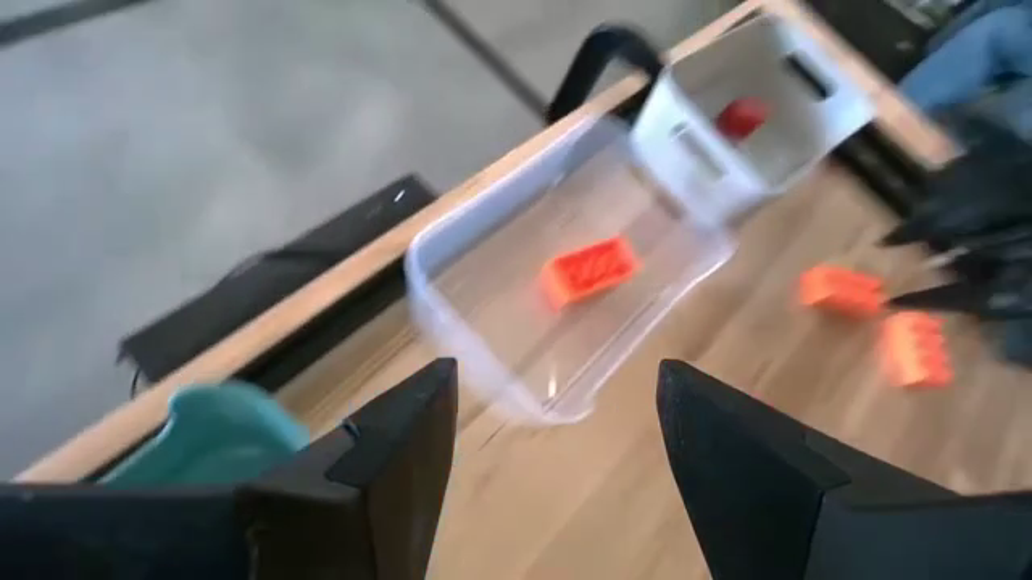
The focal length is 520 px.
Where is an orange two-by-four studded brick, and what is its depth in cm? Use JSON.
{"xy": [915, 355], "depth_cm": 45.8}
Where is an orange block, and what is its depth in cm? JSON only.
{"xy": [597, 266], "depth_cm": 38.9}
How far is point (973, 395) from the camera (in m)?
0.483
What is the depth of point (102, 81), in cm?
122.4
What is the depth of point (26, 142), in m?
1.126
